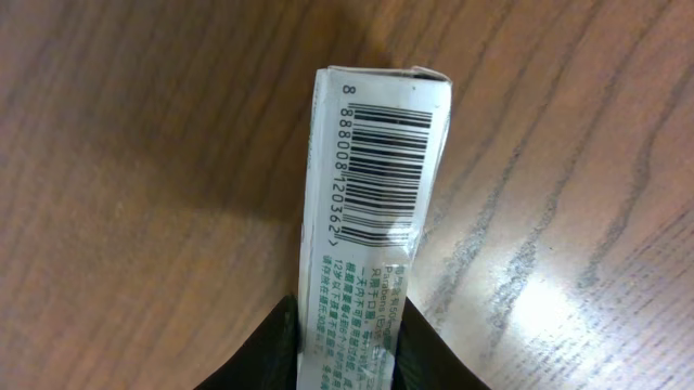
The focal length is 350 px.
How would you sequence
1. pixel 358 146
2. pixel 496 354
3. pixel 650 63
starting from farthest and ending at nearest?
pixel 496 354
pixel 650 63
pixel 358 146

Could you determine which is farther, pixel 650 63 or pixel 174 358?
pixel 174 358

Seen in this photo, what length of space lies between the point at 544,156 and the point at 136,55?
0.440 feet

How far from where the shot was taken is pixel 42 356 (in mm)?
141

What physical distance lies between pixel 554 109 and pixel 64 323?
19.3 cm

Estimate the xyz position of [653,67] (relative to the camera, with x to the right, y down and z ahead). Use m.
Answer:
(0.094, -0.038, 0.105)

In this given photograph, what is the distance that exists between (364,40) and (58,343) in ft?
0.537

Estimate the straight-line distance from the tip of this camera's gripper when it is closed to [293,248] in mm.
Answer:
38

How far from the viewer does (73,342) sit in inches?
5.45

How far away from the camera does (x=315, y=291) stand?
0.076 m

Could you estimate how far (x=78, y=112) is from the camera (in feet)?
0.376

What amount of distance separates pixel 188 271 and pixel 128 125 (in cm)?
5.5

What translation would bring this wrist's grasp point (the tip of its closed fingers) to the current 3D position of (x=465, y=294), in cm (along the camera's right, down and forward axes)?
(4.4, 0.2, 3.2)

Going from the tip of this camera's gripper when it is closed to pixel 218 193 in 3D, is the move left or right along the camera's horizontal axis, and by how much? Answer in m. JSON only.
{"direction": "left", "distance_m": 0.043}

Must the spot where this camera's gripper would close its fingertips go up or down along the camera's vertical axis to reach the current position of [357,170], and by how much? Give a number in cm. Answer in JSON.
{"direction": "up", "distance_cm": 3.9}

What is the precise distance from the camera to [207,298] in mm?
131

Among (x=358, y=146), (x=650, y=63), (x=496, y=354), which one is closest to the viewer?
(x=358, y=146)

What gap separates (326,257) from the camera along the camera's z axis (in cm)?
7.3

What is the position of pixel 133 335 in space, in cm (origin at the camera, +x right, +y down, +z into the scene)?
(-8.2, 5.6, 13.7)

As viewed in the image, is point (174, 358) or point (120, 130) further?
point (174, 358)

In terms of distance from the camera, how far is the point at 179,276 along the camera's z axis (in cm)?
12.9

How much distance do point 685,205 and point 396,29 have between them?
0.112 m

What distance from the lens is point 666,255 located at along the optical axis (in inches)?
4.76

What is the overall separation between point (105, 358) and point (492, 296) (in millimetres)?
153

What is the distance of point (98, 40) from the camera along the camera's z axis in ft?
0.356

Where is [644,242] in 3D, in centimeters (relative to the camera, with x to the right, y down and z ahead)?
(10.4, 1.7, 12.0)

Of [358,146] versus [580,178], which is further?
[580,178]
